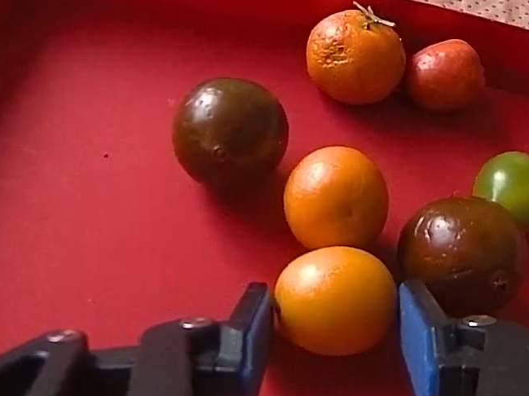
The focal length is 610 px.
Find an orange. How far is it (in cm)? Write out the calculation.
Position in the image: (334, 300)
Edges: (335, 246), (335, 356)
Apparent size = 356 - 246 = 110 px
Actual size ≈ 2.8 cm
Distance = focal length × actual size / apparent size = 610 × 2.8 / 110 = 15.5 cm
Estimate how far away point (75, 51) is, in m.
0.227
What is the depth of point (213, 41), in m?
0.246
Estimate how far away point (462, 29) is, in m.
0.253
